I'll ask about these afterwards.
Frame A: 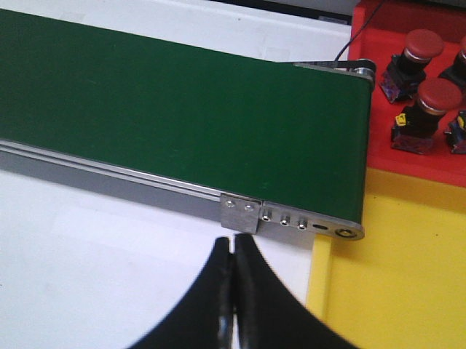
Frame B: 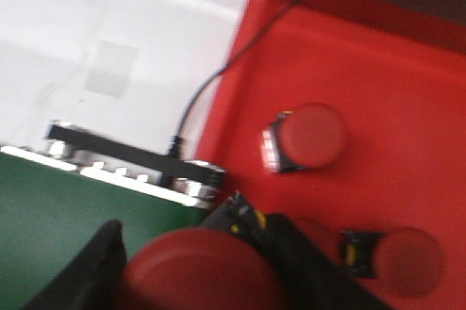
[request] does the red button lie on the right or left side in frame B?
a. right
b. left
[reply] a. right
